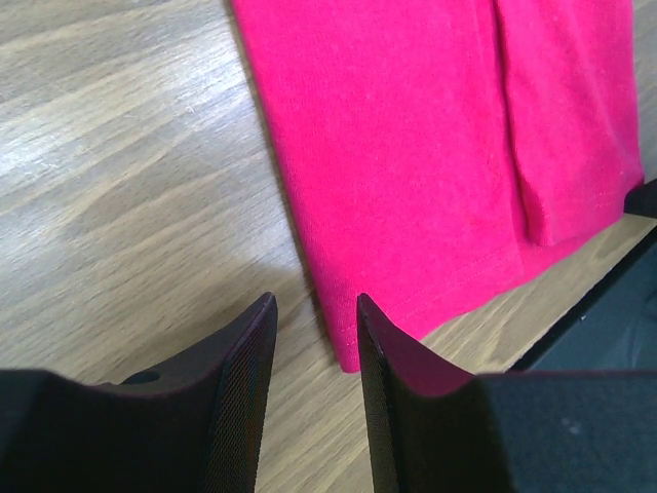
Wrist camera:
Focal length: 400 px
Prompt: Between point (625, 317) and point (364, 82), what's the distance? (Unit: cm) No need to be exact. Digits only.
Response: 26

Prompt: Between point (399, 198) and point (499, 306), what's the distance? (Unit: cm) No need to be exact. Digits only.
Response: 10

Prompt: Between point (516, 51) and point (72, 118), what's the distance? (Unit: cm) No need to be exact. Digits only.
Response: 20

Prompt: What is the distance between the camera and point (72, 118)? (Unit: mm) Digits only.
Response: 127

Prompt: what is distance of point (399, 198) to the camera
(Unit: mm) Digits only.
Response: 181

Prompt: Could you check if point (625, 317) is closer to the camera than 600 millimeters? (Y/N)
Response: Y

